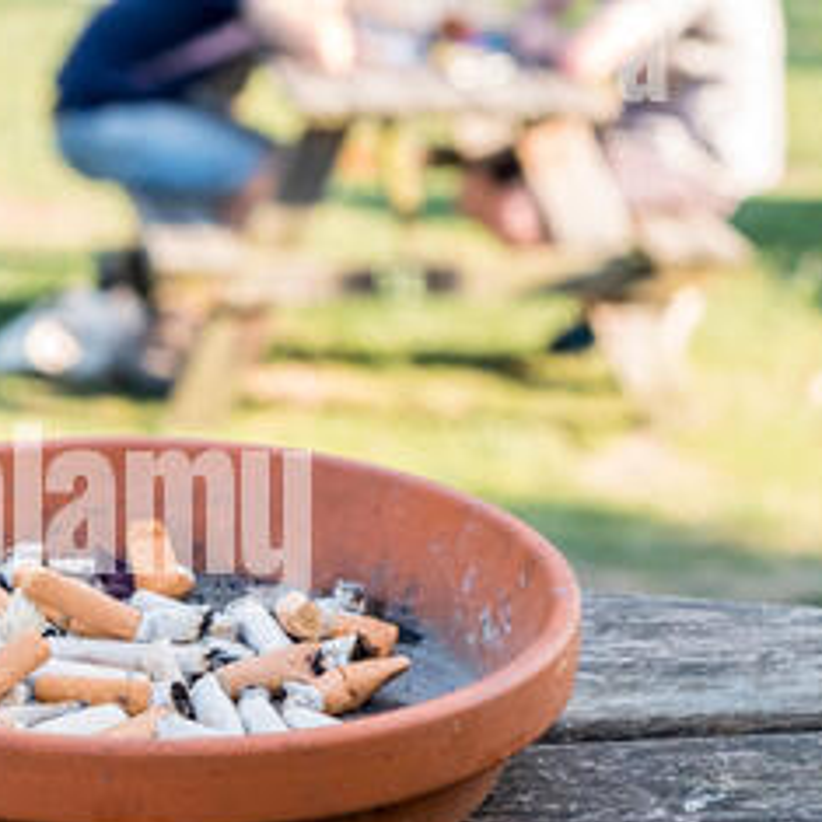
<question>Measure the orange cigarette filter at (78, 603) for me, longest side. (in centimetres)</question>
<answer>Estimated 3.1cm.</answer>
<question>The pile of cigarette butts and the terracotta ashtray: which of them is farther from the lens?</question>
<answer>The pile of cigarette butts is deeper.</answer>
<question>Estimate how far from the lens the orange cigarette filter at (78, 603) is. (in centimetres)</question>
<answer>It's about 71.4cm away.</answer>
